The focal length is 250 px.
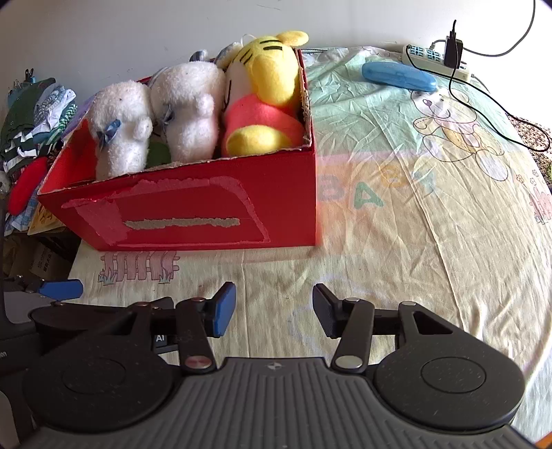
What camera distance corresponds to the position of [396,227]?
0.855 feet

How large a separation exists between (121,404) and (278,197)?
172 mm

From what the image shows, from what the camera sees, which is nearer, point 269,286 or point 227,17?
point 269,286

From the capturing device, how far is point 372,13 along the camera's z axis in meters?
0.414

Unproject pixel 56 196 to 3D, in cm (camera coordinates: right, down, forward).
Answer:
(-21.9, -2.7, 18.7)

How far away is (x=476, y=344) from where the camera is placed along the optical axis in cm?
5.1

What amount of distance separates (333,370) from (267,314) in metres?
0.186

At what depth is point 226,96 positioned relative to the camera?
221mm

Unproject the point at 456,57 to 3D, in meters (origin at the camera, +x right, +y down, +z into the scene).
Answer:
(0.382, -0.350, 0.352)

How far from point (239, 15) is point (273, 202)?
54.3 cm

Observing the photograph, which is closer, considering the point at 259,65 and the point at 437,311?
the point at 259,65

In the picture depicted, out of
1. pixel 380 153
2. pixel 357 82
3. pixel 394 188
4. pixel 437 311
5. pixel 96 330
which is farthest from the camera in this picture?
pixel 357 82

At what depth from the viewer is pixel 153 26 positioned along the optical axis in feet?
1.504

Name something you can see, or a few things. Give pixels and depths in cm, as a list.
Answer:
- blue case (398, 77): 38.5 cm
- power strip (436, 59): 40.2 cm
- red box (221, 207): 20.7 cm
- yellow tiger plush (266, 69): 17.7 cm

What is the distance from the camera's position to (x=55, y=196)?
0.615 ft

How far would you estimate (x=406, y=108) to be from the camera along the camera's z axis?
14.33 inches

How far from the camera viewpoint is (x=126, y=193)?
18.6 cm

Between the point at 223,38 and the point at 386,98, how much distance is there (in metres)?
0.423
